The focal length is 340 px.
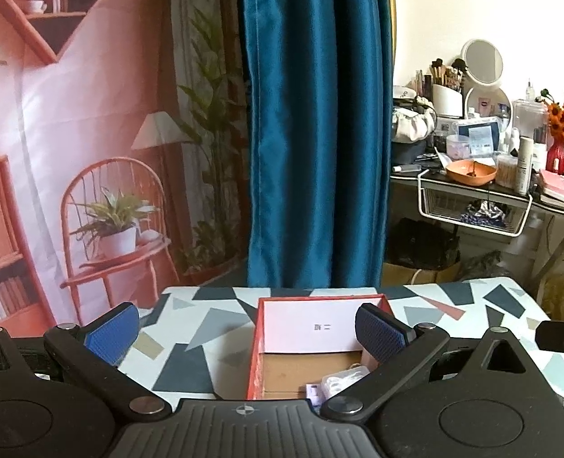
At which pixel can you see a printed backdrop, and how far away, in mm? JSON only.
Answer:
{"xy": [73, 125], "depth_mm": 753}

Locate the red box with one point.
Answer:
[259,350]

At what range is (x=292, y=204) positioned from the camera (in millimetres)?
724

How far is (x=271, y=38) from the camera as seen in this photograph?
0.590 meters

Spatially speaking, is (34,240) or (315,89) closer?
(315,89)

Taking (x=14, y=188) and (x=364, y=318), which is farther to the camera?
(x=14, y=188)

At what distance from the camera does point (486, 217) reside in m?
0.823

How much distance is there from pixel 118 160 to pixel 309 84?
628mm

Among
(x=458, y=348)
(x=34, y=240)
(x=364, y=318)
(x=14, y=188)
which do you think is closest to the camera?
(x=458, y=348)

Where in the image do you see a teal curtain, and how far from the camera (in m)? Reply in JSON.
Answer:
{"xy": [311, 104], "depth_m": 0.616}

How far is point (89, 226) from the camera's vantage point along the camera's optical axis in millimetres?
862

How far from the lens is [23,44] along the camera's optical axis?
55.4 centimetres

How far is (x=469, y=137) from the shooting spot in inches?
37.02

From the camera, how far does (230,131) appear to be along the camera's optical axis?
130.1cm

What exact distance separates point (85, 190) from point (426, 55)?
1269 millimetres

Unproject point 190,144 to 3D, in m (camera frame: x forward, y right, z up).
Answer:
(1.138, -0.326, 0.306)

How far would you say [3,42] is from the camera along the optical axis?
1.654 feet

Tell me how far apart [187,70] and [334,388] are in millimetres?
1077

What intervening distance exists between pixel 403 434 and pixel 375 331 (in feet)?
0.222

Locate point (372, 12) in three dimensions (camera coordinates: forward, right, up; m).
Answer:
(0.536, 0.187, 0.418)

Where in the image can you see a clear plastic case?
(343,380)

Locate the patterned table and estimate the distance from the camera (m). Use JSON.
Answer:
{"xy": [204, 322], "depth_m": 0.657}
